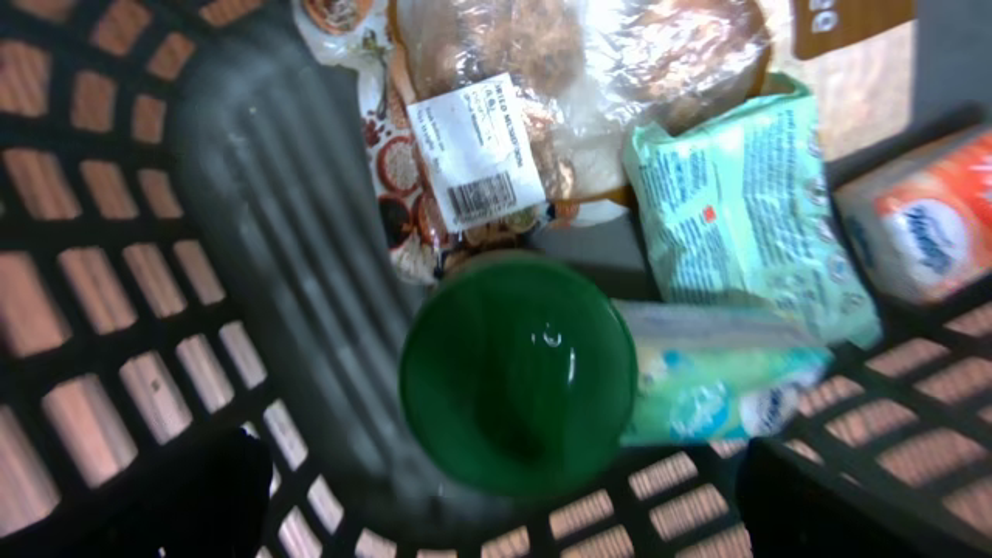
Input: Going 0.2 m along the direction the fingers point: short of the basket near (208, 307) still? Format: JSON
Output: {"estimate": false}
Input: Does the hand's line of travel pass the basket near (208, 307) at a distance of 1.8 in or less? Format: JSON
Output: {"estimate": false}
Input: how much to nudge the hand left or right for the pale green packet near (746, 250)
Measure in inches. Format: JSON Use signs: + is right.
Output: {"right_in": 3.9}
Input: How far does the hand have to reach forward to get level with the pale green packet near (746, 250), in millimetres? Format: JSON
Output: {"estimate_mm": 113}
